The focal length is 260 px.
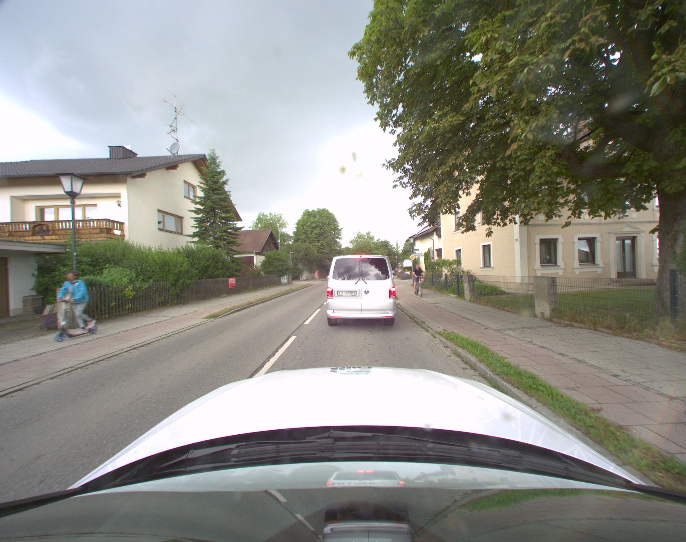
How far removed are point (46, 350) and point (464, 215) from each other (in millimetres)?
11695

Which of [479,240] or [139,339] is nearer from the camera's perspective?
[139,339]

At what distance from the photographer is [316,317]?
27.8 feet

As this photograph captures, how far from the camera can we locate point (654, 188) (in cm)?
496

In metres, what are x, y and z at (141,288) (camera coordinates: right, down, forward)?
(-7.46, 0.69, 9.30)

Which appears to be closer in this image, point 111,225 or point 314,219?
point 111,225

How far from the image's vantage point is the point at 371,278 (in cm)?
654

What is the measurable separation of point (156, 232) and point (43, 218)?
19.8 ft

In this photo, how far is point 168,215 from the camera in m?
17.7

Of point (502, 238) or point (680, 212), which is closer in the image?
point (680, 212)

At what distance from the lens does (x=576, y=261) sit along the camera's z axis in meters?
12.8

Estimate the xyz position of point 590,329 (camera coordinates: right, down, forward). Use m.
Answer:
(5.03, 1.22, 5.33)

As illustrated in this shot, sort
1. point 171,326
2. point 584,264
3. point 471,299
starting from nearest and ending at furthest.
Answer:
point 171,326 < point 471,299 < point 584,264

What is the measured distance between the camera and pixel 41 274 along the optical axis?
10.9 m

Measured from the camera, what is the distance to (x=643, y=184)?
5309mm

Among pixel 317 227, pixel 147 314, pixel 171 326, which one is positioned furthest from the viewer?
pixel 317 227

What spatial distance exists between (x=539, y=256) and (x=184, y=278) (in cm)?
1735

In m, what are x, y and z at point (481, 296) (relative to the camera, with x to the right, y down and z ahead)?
(5.82, 1.17, 11.23)

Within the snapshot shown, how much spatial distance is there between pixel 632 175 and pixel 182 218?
73.4 feet

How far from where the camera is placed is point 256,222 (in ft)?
159

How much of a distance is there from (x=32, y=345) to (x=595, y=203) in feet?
40.3

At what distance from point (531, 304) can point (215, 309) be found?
35.9 ft

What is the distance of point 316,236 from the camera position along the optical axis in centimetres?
5017
